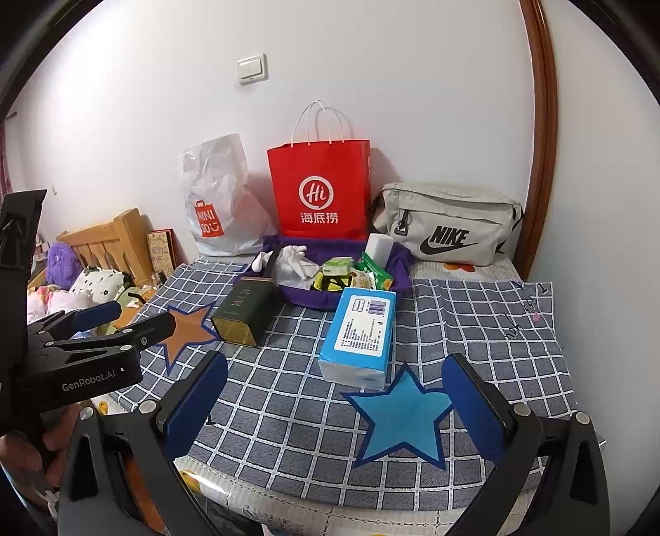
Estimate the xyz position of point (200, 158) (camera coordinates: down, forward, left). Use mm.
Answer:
(-283, 483, 314)

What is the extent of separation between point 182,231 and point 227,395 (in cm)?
79.6

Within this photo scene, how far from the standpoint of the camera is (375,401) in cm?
31.5

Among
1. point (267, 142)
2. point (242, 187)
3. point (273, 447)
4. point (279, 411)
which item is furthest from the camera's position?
point (267, 142)

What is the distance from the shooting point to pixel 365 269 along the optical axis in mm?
531

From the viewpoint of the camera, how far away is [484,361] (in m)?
0.343

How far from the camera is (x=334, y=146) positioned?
19.96 inches

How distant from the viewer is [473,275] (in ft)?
1.754

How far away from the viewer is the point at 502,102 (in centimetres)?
43.5

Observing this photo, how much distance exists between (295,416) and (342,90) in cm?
70.6

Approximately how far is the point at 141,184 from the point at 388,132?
38.06 inches

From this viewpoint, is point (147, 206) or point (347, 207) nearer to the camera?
point (347, 207)

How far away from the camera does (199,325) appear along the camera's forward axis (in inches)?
17.82

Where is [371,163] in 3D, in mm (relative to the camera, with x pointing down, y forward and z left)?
(-312, 623, -98)

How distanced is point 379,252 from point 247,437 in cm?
41.9

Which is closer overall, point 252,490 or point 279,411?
point 252,490

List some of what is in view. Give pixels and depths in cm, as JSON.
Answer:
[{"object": "purple tray", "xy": [402, 263], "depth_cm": 52.8}]

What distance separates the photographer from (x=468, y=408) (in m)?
0.080
